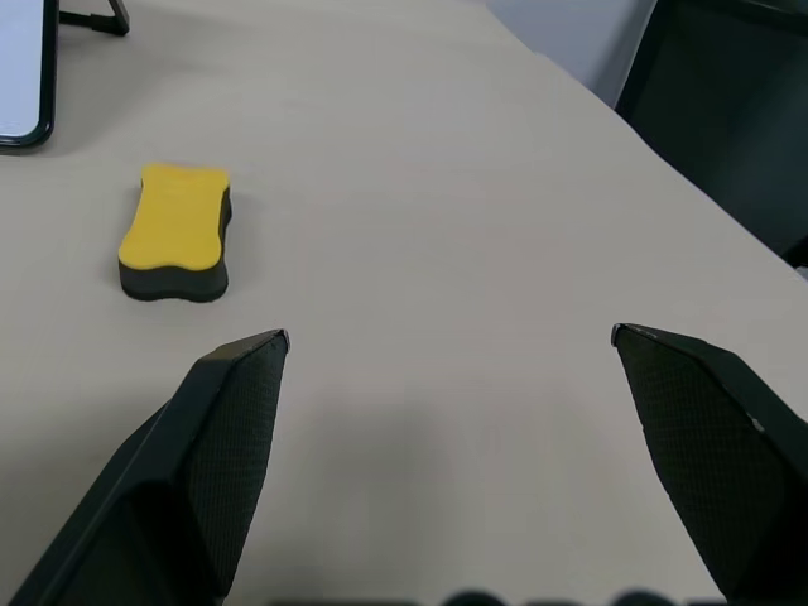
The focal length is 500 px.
[request] What's the camera depth reading for the eraser located at (174, 230) (cm)?
[reply] It's roughly 18.5 cm from the lens.
[request] Before I do anything, I need to know how wide the eraser located at (174, 230) is. I need it in cm.
[reply] Roughly 3.4 cm.
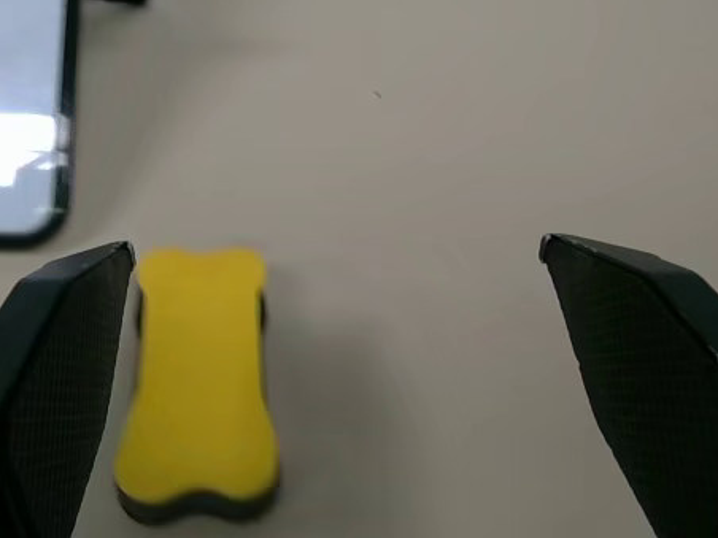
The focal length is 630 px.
[request] What's the camera depth reading for the eraser located at (196, 375) (cm)?
[reply] It's roughly 16.3 cm from the lens.
